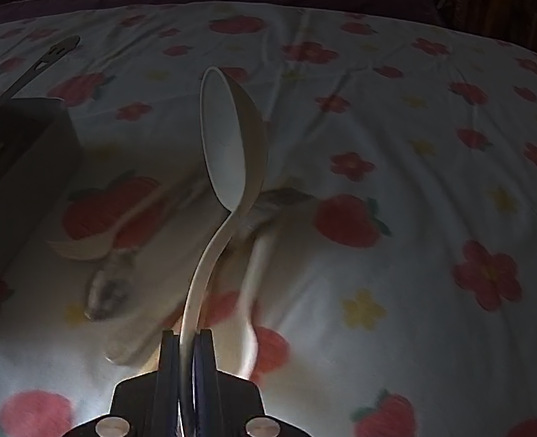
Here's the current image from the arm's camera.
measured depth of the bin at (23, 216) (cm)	27.1
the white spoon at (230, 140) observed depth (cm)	15.5
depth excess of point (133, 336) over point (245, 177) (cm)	8.5
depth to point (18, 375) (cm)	20.4
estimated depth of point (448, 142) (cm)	36.4
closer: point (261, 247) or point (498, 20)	point (261, 247)
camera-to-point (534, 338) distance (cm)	22.7
